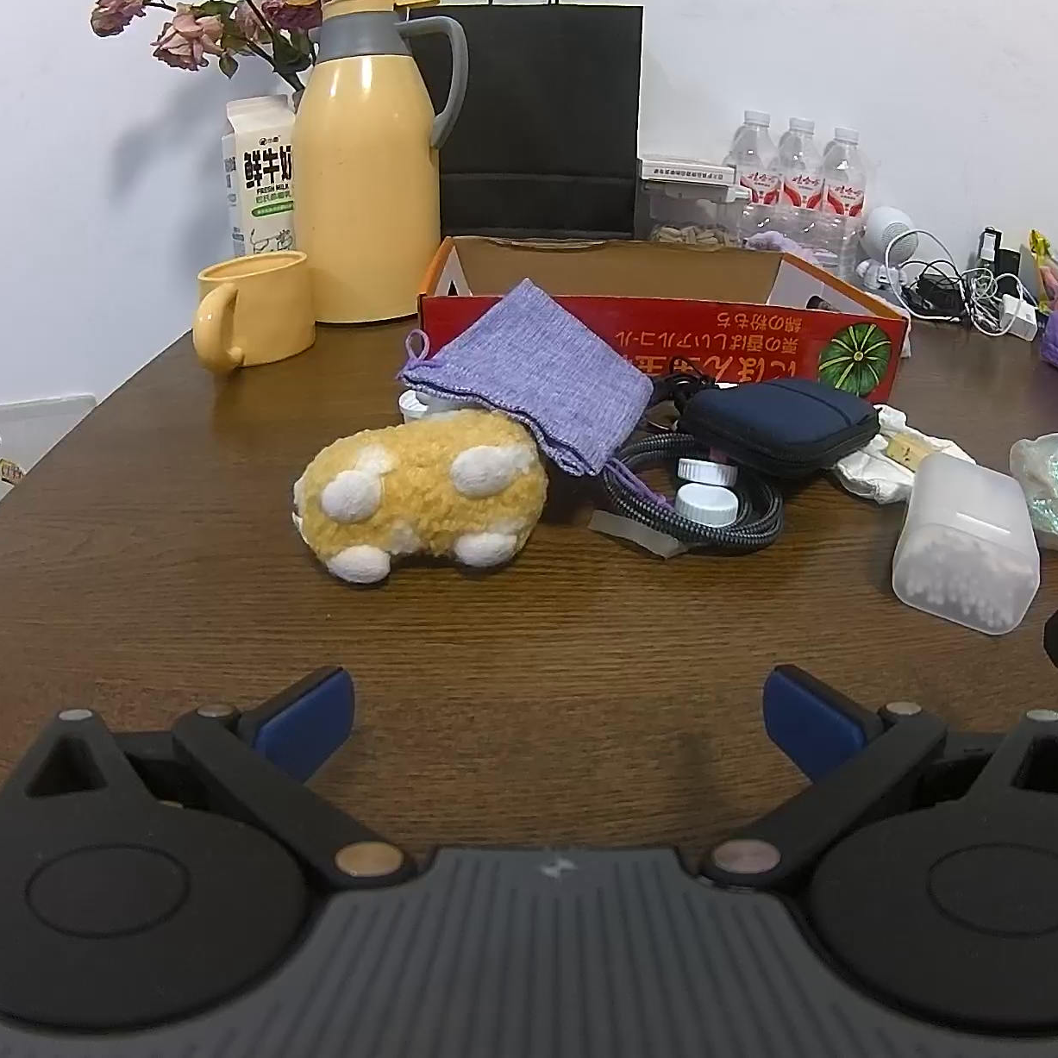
To reach the horizontal middle of the picture, the yellow mug seen at (254, 316) must slide right.
In distance from the camera, the yellow plush sheep seen at (446, 484) compared with the yellow jug seen at (370, 133) is closer.
the depth move for the yellow mug seen at (254, 316) to reach the yellow plush sheep seen at (446, 484), relative to the camera, is closer
The way the yellow plush sheep seen at (446, 484) must go, vertically in the frame, to land at the cardboard box seen at (734, 312) is up.
With the purple knitted cloth seen at (528, 359) as the reference, the yellow mug seen at (254, 316) lies to the left in the picture.
The displacement taking the cardboard box seen at (734, 312) to the purple knitted cloth seen at (528, 359), expressed in the camera's left/right, up/down and forward/back, is 123 mm to the left, 46 mm down and 56 mm back.
Toward the purple knitted cloth seen at (528, 359), the yellow jug seen at (370, 133) must move in the image in this vertical direction: down.
Which way the yellow plush sheep seen at (446, 484) moves to reach the cardboard box seen at (734, 312), left or right in the image: right.
